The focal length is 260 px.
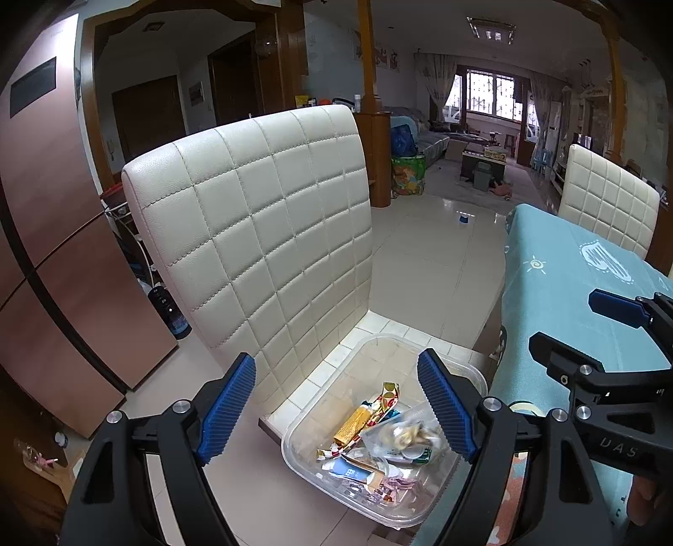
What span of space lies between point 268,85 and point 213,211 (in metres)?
2.484

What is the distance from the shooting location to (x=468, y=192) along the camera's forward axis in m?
2.509

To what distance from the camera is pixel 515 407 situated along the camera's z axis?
172mm

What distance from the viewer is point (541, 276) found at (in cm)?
28.9

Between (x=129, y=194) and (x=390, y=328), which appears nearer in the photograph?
(x=129, y=194)

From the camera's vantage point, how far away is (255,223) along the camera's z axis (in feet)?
1.044

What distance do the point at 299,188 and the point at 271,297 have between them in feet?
0.548

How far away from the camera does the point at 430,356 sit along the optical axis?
10.5 centimetres

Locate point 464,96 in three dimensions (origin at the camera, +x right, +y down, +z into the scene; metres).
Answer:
(2.730, -4.046, 3.919)

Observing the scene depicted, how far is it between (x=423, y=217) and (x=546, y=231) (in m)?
1.754

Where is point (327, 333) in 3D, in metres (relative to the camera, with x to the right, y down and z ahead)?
(-0.020, 0.103, 0.549)

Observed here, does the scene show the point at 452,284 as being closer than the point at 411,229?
Yes

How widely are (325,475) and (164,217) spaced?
43.4 cm

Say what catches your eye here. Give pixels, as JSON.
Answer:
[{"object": "clear plastic tub", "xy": [381, 342]}]

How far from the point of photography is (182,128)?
2806 mm

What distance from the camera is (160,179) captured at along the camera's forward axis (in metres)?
0.201

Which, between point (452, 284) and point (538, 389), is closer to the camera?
point (538, 389)

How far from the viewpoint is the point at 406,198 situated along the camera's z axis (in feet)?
7.832
